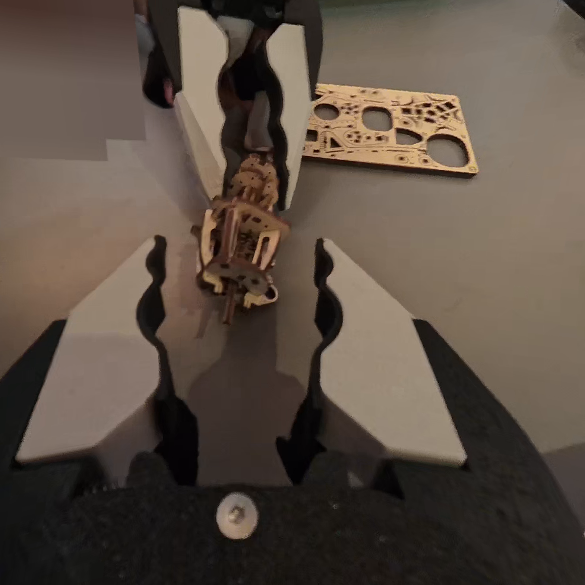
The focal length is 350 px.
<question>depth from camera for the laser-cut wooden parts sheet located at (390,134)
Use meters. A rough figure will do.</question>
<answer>0.27 m</answer>
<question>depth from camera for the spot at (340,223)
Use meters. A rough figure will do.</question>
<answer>0.23 m</answer>
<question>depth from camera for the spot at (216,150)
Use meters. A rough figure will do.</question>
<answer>0.18 m</answer>
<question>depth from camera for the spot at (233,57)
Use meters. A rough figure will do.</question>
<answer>0.21 m</answer>
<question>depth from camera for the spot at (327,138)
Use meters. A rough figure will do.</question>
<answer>0.26 m</answer>
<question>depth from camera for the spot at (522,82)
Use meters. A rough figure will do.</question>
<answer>0.33 m</answer>
